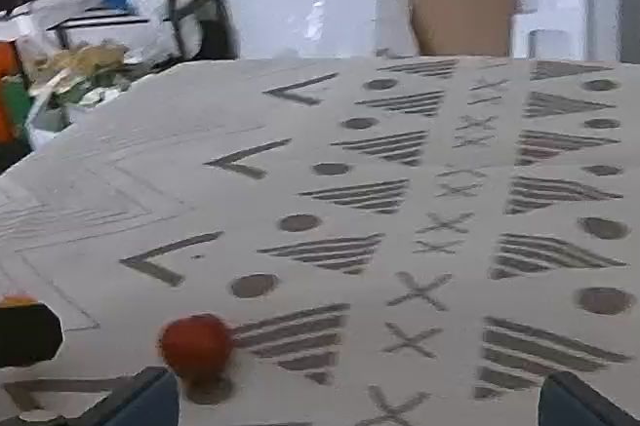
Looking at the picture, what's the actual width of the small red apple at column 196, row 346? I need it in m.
0.024 meters
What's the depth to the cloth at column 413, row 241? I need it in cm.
28.3 centimeters
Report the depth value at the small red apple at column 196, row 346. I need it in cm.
23.2 centimeters
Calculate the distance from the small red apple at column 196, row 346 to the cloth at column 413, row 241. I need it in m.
0.095 meters
